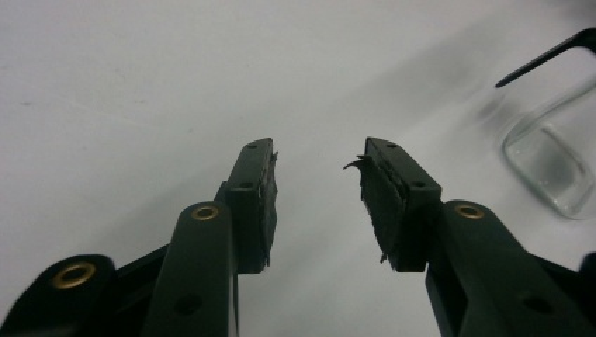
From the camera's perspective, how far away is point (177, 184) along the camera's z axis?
0.156 meters

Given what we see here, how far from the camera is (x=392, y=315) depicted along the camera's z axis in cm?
15.5

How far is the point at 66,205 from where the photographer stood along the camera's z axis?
13.9cm

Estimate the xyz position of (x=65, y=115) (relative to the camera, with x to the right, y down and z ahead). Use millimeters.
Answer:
(-121, -27, 157)

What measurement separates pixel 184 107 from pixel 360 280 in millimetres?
136

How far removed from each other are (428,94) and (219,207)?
203 mm

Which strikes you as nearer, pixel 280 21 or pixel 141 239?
pixel 141 239

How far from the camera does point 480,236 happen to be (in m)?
0.066

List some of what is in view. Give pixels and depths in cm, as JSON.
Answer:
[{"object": "jar", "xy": [553, 164], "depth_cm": 23.1}]

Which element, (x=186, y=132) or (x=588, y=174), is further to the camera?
(x=588, y=174)

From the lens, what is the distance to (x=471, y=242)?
0.209 ft

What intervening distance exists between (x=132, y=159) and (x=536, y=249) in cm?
24.8

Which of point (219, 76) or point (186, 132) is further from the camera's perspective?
point (219, 76)

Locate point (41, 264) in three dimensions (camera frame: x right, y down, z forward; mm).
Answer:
(-108, 41, 128)

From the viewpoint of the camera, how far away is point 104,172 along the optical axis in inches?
5.89

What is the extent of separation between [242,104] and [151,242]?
92 millimetres

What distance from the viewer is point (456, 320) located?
63mm

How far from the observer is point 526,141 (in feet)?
0.772
